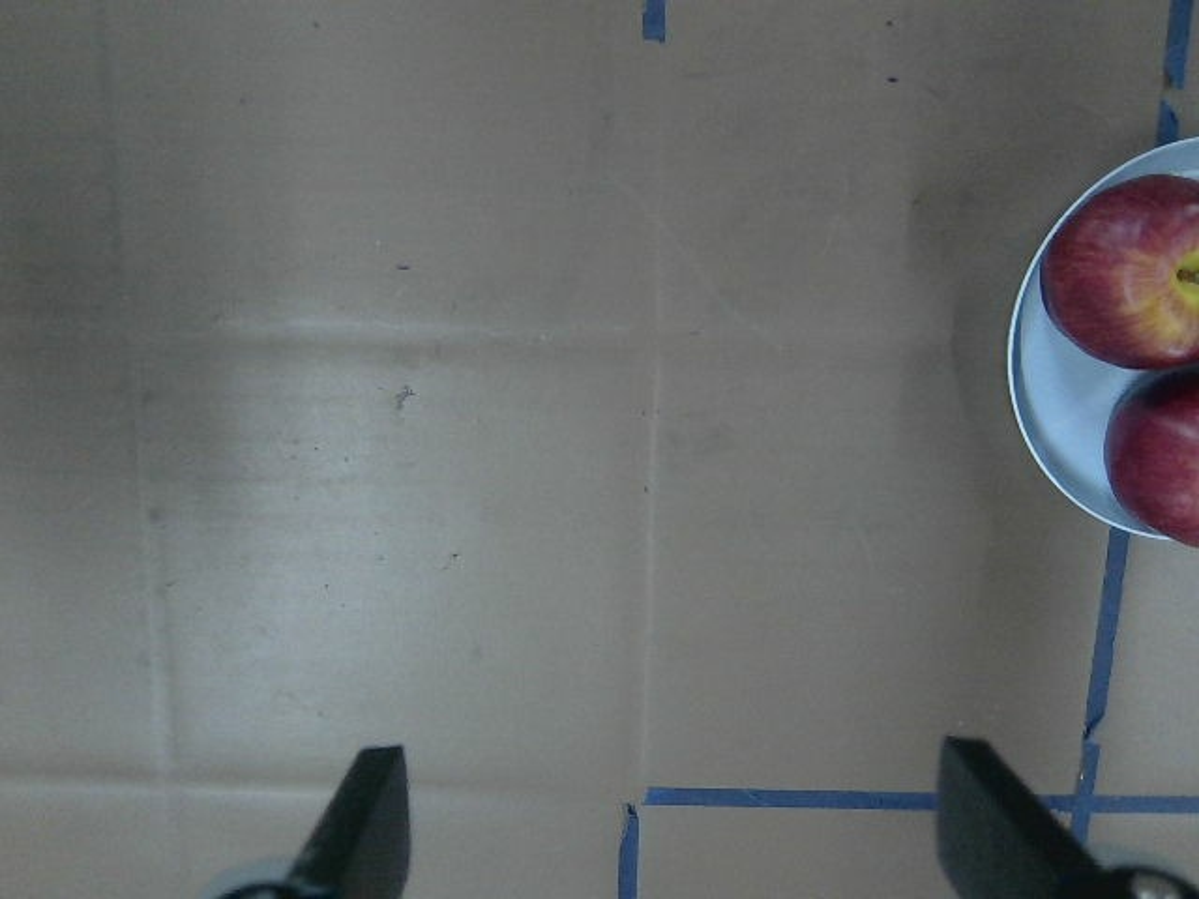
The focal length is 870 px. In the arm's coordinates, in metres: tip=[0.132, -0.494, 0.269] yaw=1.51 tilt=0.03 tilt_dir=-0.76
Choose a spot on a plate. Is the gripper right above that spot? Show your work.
Plate: at (1068, 392)
Where the gripper would land: (640, 505)
Offset right in the image ≈ 0.203 m
Offset up in the image ≈ 0.053 m
Image right, in the arm's axes = (cos(yaw), sin(yaw)) = (cos(1.51), sin(1.51)) = (0.061, 0.998)
Image up, in the arm's axes = (-sin(yaw), cos(yaw)) = (-0.998, 0.061)
Move = offset right * image right + offset up * image up = 0.203 * (0.061, 0.998) + 0.053 * (-0.998, 0.061) = (-0.041, 0.206) m
New position = tip + move = (0.132, -0.494) + (-0.041, 0.206) = (0.091, -0.288) m
Distance to move = sqrt((-0.041)^2 + 0.206^2) = 0.210 m
Lined up (within 0.02 m)? 0.210 >= 0.02, so no
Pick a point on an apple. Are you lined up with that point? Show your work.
Apple: at (1121, 261)
Where the gripper would land: (640, 505)
Offset right in the image ≈ 0.188 m
Offset up in the image ≈ 0.109 m
Image right, in the arm's axes = (cos(yaw), sin(yaw)) = (cos(1.51), sin(1.51)) = (0.061, 0.998)
Image up, in the arm's axes = (-sin(yaw), cos(yaw)) = (-0.998, 0.061)
Move = offset right * image right + offset up * image up = 0.188 * (0.061, 0.998) + 0.109 * (-0.998, 0.061) = (-0.097, 0.194) m
New position = tip + move = (0.132, -0.494) + (-0.097, 0.194) = (0.035, -0.300) m
Distance to move = sqrt((-0.097)^2 + 0.194^2) = 0.217 m
Lined up (within 0.02 m)? 0.217 >= 0.02, so no
